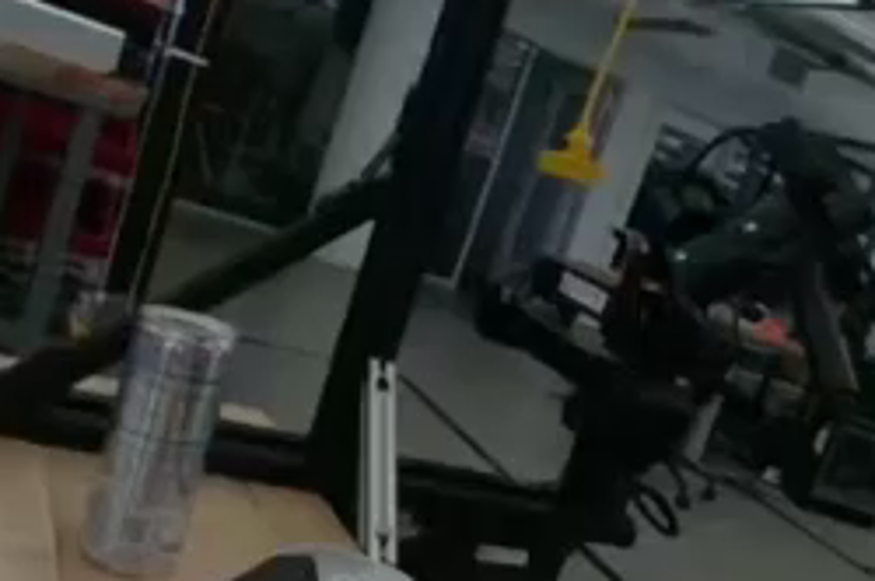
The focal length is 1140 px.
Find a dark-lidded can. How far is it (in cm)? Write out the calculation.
Position in the image: (180, 344)
Edges: (124, 571), (192, 314)
Span in pixels = sqrt((192 - 124)^2 + (571 - 314)^2) = 266 px
Real span: about 14.0 cm
Depth = focal length * real span / span in pixels = 1140 * 14.0 / 266 = 60.0 cm
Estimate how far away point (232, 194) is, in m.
4.75
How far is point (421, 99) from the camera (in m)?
0.78
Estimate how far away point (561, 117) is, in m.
4.75
